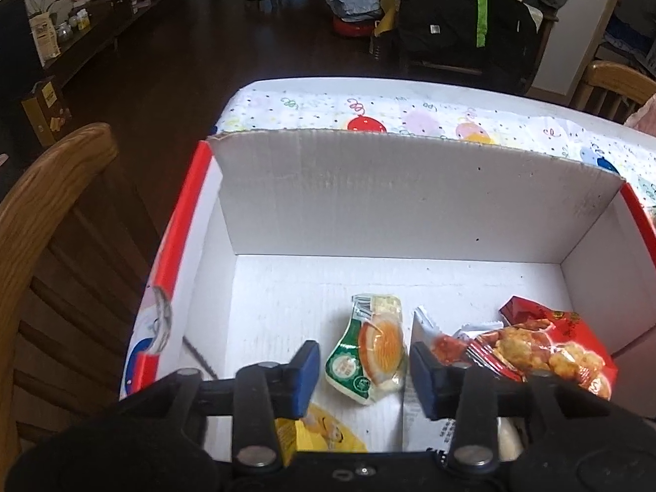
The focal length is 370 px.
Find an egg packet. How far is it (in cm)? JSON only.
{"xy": [367, 363], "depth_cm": 19.4}
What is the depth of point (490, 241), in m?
0.263
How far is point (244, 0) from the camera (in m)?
2.438
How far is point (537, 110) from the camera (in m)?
0.437
